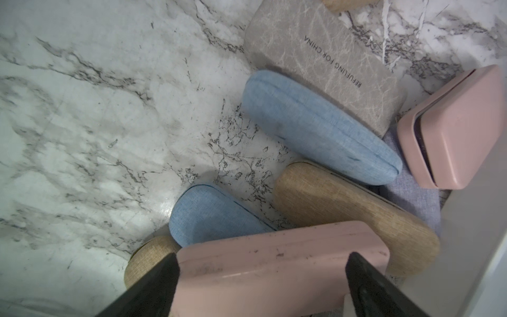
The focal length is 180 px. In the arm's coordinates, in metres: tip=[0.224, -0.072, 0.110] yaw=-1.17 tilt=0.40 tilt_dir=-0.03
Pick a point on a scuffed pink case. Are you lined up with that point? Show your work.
Scuffed pink case: pixel (274, 277)
Going straight down, the gripper lands at: (244, 207)
Offset right in the picture: about 0.012 m
Offset up in the picture: about -0.019 m
Picture right, in the arm's axes = (cos(yaw), sin(yaw)) = (cos(-1.17), sin(-1.17)) = (0.390, -0.921)
Picture up, in the arm's axes = (-sin(yaw), cos(yaw)) = (0.921, 0.390)
Move = offset right * picture right + offset up * picture up = 0.012 * (0.390, -0.921) + (-0.019) * (0.921, 0.390) = (-0.013, -0.018) m
Target = tip + move = (0.224, -0.072) + (-0.013, -0.018) = (0.211, -0.090) m
Distance to move = sqrt((-0.013)^2 + (-0.018)^2) = 0.022 m
Lined up (within 0.02 m)? 0.022 >= 0.02, so no
